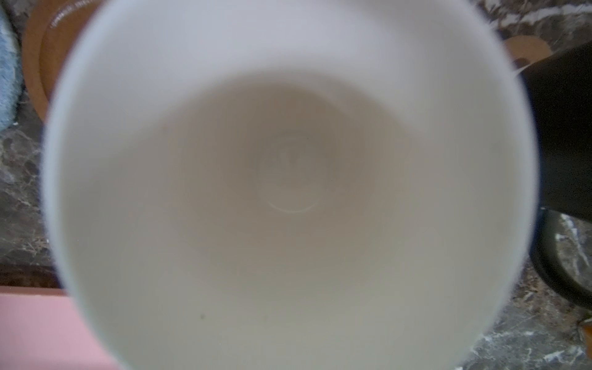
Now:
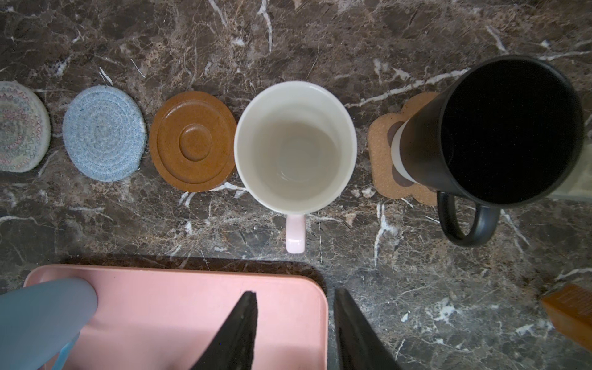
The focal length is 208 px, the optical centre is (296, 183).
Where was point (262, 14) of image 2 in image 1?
out of view
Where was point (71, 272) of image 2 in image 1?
out of view
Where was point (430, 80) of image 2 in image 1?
[529, 16]
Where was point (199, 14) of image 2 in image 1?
out of view
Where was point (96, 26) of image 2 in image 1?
out of view
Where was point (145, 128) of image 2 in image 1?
[15, 43]
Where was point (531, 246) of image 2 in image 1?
[591, 267]
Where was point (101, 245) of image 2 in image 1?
out of view
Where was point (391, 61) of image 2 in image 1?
out of view
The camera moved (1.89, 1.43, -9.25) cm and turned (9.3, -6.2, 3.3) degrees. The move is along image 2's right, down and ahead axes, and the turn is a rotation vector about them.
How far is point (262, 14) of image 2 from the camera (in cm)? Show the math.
Match in image 1: out of view, so can't triangulate
Depth ≈ 24.2 cm
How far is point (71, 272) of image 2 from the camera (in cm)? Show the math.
Match in image 1: out of view, so can't triangulate
Depth ≈ 26.7 cm
